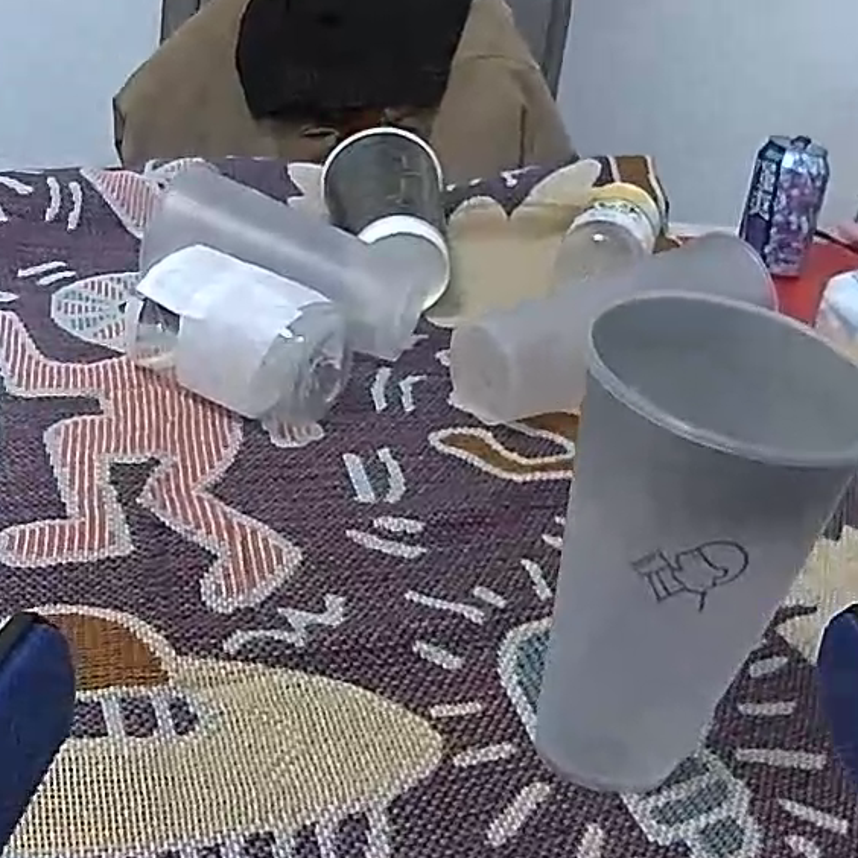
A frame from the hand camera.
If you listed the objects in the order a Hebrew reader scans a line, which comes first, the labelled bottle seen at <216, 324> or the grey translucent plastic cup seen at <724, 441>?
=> the grey translucent plastic cup
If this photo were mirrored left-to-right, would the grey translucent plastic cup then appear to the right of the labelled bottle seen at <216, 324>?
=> no
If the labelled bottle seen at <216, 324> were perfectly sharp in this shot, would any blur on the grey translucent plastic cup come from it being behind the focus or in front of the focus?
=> in front of the focus
